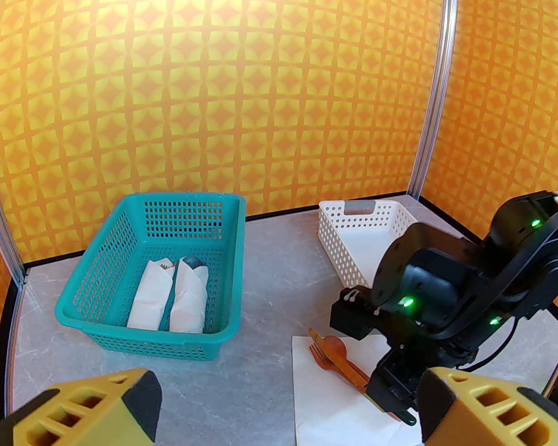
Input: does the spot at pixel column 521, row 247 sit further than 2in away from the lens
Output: Yes
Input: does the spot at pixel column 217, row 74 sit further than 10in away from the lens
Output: Yes
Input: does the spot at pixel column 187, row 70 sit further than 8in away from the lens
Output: Yes
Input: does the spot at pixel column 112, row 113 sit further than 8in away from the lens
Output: Yes
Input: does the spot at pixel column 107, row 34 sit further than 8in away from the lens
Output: Yes
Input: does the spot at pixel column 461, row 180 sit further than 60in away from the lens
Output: No
